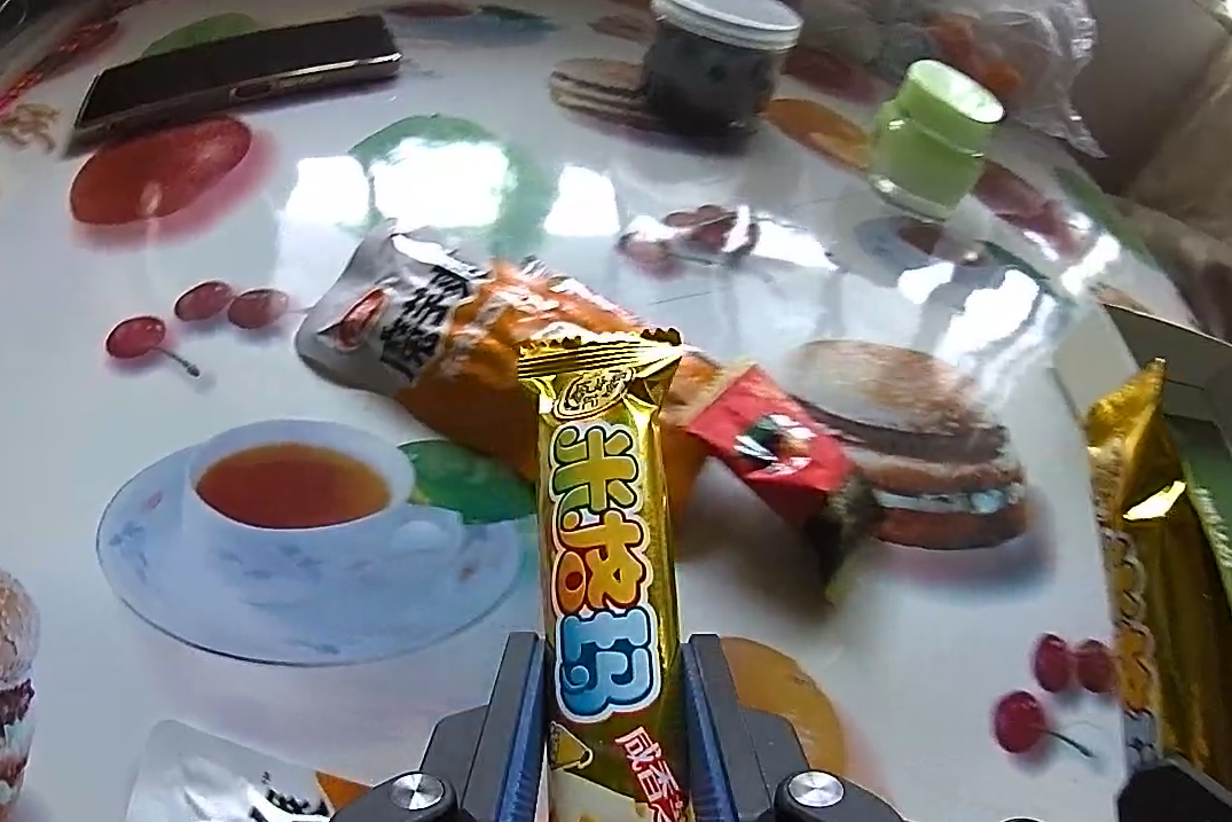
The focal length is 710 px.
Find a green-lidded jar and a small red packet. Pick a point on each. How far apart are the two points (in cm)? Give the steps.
Green-lidded jar: pixel (932, 128), depth ≈ 26.6 cm
Small red packet: pixel (747, 419), depth ≈ 17.8 cm
Gap in the image plane ≈ 18.1 cm
Depth gap = 26.6 - 17.8 = 8.8 cm
Distance = √(gap in the image plane² + depth gap²) = √(18.1² + 8.8²) = 20.1 cm
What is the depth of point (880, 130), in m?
0.290
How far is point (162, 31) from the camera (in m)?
0.300
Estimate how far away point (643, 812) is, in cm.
9.9
